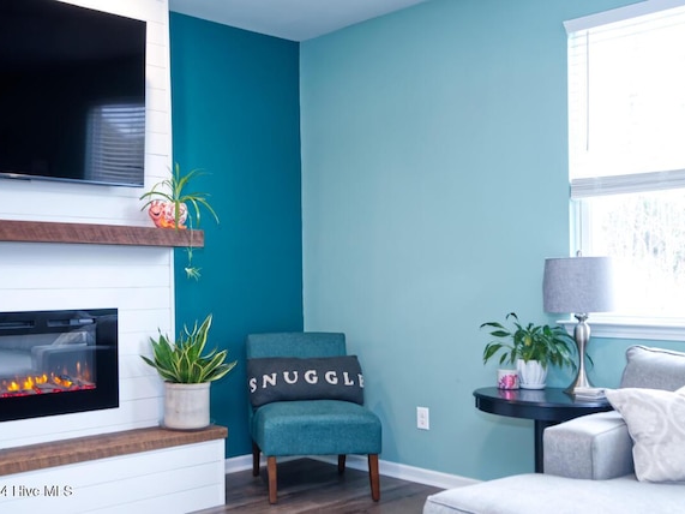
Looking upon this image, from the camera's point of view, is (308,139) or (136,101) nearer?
(136,101)

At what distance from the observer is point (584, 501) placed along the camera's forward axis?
240cm

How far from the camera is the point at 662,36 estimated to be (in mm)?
3554

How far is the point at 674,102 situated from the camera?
3521 millimetres

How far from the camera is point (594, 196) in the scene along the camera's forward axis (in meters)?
3.72

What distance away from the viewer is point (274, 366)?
4.33 metres

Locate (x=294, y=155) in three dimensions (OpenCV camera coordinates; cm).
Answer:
(-29, -61, 512)

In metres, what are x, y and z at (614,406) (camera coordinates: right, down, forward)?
(0.91, 0.50, 2.84)

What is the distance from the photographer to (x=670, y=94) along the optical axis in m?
3.53

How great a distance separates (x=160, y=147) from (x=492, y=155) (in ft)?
5.26

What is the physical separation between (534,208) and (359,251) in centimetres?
119

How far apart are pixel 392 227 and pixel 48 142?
1.83 m

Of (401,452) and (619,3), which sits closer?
(619,3)

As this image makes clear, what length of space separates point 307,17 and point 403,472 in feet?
8.20

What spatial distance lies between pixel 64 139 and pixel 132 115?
0.36 meters

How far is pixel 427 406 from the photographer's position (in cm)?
440

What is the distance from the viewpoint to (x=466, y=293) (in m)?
4.22

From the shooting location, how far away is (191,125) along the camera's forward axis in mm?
4603

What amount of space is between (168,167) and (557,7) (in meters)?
1.97

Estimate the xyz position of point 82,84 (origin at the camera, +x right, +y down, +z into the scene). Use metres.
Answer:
(-1.15, -0.76, 3.77)
